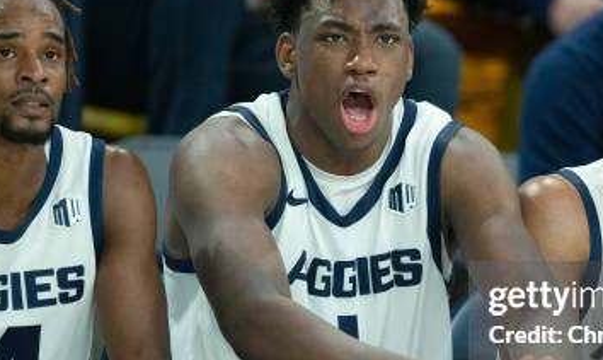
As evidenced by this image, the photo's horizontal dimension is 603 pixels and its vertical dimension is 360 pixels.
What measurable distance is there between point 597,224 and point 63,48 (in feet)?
4.27

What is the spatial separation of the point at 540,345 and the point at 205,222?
78 centimetres

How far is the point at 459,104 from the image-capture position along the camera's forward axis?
12.9 metres

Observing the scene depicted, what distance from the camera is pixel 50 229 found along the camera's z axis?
328 inches

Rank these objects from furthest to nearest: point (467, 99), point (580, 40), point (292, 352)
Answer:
point (467, 99) → point (580, 40) → point (292, 352)

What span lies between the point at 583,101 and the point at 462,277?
24.7 inches

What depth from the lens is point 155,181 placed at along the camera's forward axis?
36.3 feet

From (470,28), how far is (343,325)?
4736 mm

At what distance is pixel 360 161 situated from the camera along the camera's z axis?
8.67 m

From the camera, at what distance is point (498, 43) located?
13.1m

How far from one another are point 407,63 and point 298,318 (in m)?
1.02

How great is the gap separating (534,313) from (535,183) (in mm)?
688

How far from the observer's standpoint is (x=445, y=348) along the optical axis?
8.73m

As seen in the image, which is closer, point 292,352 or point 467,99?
point 292,352

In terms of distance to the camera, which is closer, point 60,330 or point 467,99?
point 60,330

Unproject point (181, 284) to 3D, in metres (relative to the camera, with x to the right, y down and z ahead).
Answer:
(-0.28, 0.25, 8.89)

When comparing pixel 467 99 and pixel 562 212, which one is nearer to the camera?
pixel 562 212

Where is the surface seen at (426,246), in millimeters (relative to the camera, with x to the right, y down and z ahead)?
(288, 153, 8636)

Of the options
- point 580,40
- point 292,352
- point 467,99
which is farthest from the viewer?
point 467,99

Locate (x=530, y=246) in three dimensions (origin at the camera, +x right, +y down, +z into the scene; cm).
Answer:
(51, 15, 834)

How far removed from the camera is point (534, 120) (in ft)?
35.3

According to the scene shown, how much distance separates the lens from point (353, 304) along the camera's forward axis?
851 centimetres

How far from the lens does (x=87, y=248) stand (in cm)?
833
